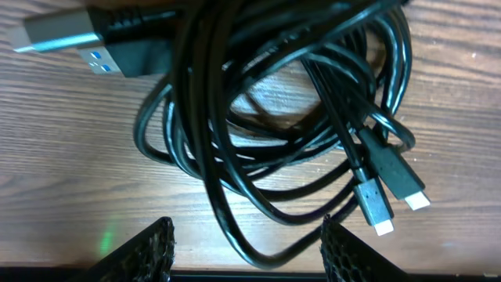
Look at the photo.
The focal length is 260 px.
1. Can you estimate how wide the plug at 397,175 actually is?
1.2 cm.
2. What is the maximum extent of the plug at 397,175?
4.1 cm.
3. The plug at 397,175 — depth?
10.5 cm.
